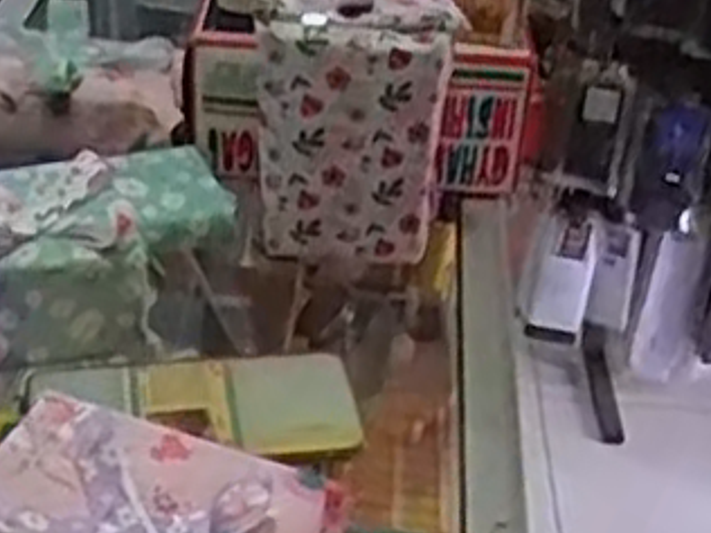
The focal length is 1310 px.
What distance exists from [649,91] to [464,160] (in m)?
1.311

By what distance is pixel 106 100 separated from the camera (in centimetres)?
81.5

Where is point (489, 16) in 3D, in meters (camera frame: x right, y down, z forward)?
(0.079, -0.147, 0.777)

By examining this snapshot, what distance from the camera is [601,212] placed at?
211.9 cm

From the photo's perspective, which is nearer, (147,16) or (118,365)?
(118,365)

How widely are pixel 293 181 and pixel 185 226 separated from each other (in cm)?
6.8

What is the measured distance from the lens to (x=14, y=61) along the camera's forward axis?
82.8cm

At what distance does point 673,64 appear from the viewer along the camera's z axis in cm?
201.4

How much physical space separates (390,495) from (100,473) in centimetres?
40.7

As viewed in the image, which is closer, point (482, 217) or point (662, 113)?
point (482, 217)

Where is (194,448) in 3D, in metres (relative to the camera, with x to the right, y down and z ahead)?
(-0.066, 0.074, 0.536)

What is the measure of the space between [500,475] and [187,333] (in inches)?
17.19

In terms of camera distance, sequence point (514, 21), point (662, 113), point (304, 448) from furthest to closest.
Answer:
point (662, 113) > point (514, 21) > point (304, 448)

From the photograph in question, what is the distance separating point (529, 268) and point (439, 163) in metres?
1.418

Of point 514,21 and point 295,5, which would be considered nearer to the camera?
point 295,5

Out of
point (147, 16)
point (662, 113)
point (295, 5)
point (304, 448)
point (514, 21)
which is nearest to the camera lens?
point (304, 448)

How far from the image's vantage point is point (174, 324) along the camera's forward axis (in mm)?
1003

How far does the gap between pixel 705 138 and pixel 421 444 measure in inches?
48.18

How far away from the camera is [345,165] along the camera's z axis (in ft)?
2.352

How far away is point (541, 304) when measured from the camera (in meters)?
2.255

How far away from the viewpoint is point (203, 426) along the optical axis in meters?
0.630

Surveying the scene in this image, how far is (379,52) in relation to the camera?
2.267ft

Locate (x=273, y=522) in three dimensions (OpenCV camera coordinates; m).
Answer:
(-0.032, 0.100, 0.508)
